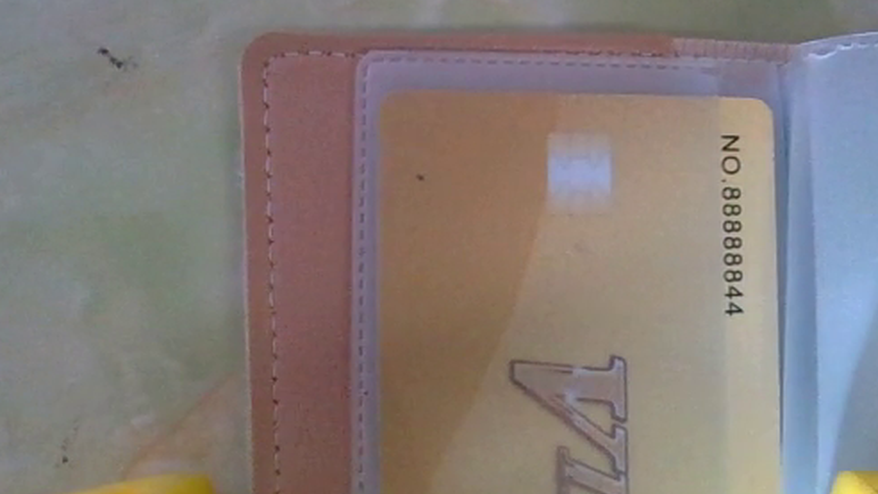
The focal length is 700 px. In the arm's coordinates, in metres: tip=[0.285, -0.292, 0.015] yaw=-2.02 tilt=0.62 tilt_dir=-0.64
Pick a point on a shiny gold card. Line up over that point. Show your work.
Shiny gold card: at (545, 403)
Where the gripper would land: (516, 460)
Gap right in the picture ≈ 0.004 m
Gap up in the picture ≈ 0.008 m
Picture right, in the arm's axes = (cos(yaw), sin(yaw)) = (cos(-2.02), sin(-2.02)) = (-0.434, -0.901)
Picture up, in the arm's axes = (-sin(yaw), cos(yaw)) = (0.901, -0.434)
Move = gap right × picture right + gap up × picture up = 0.004 × (-0.434, -0.901) + 0.008 × (0.901, -0.434) = (0.005, -0.007) m
Goal = tip + move = (0.285, -0.292) + (0.005, -0.007) = (0.290, -0.299) m
Distance to move = √(0.005² + (-0.007)²) = 0.009 m
Lined up to begin with (within 0.02 m)? 0.009 < 0.02, so yes
